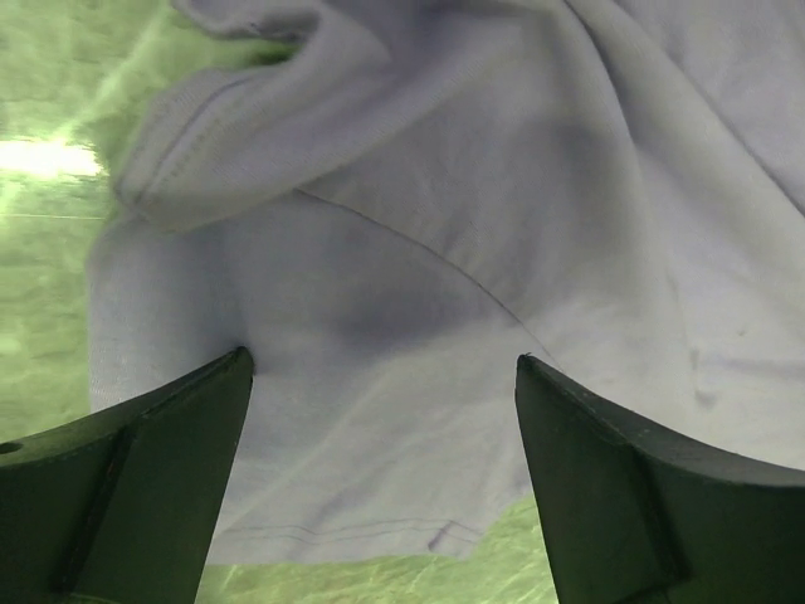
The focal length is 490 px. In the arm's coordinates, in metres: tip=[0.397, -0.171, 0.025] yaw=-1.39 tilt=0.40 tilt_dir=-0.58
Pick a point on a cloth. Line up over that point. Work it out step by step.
Cloth: at (468, 185)
Going straight down, the gripper lands at: (373, 341)
Offset right in the picture ≈ 0.028 m
Offset up in the picture ≈ 0.050 m
Picture right, in the arm's axes = (cos(yaw), sin(yaw)) = (cos(-1.39), sin(-1.39)) = (0.180, -0.984)
Picture up, in the arm's axes = (-sin(yaw), cos(yaw)) = (0.984, 0.180)
Move = offset right * picture right + offset up * picture up = 0.028 * (0.180, -0.984) + 0.050 * (0.984, 0.180) = (0.054, -0.019) m
Target = tip + move = (0.397, -0.171) + (0.054, -0.019) = (0.451, -0.190) m
Length of the move = sqrt(0.054^2 + (-0.019)^2) = 0.057 m
Lined up before the move (within 0.02 m)? 0.057 >= 0.02, so no
